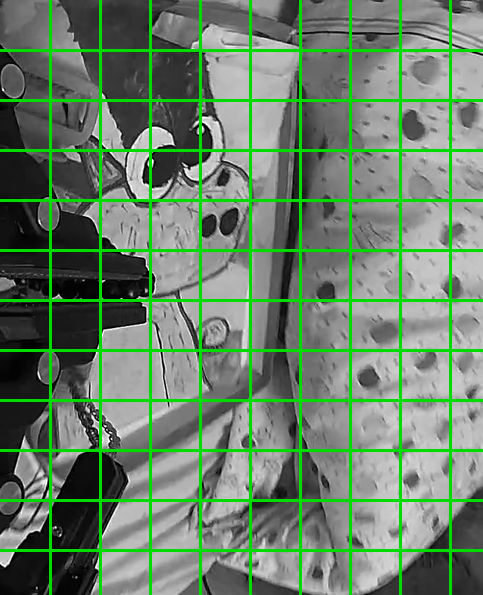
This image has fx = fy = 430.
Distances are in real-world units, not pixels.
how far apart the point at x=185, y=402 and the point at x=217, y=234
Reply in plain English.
The point at x=185, y=402 and the point at x=217, y=234 are 6.8 inches apart.
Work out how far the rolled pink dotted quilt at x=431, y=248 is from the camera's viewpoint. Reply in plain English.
The range from the camera to the rolled pink dotted quilt at x=431, y=248 is 10.6 inches.
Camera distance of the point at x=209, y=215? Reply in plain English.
In camera coordinates, the point at x=209, y=215 has a depth of 13.4 inches.
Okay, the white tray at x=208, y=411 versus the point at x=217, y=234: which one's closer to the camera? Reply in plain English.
The white tray at x=208, y=411 and the point at x=217, y=234 differ in depth, and the closer of them is the point at x=217, y=234.
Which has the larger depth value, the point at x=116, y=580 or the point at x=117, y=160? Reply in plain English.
Comparing the point at x=117, y=160 and the point at x=116, y=580, the more distant object is the point at x=116, y=580.
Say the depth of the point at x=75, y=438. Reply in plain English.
From where the picture was taken, the point at x=75, y=438 is about 12.4 inches away.
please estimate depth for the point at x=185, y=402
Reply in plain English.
Measured from the camera, the point at x=185, y=402 is 16.3 inches away.
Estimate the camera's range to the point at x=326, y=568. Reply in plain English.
The depth of the point at x=326, y=568 is 16.5 inches.
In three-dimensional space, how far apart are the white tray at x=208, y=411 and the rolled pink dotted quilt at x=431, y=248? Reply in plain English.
Straight-line distance, the white tray at x=208, y=411 to the rolled pink dotted quilt at x=431, y=248: 10.3 inches.
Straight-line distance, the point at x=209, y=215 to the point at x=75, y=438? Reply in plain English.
Going straight from the point at x=209, y=215 to the point at x=75, y=438 covers 8.4 inches.
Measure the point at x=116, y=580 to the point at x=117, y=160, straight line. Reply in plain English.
The direct distance between the point at x=116, y=580 and the point at x=117, y=160 works out to 18.6 inches.
